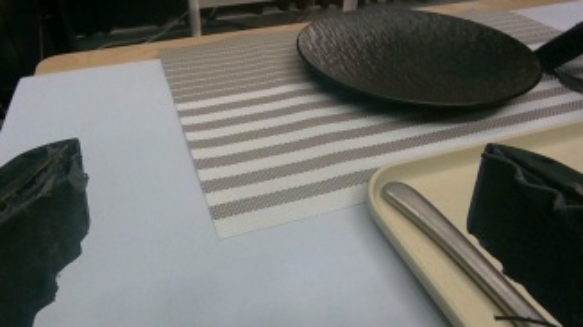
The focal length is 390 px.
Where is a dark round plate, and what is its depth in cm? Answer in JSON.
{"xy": [421, 58], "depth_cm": 37.3}
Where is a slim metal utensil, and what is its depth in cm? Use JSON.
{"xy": [403, 197], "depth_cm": 22.6}
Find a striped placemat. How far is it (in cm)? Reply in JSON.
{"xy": [290, 140], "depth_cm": 28.5}
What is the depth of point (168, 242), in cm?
21.3
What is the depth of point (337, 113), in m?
0.311
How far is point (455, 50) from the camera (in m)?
0.378
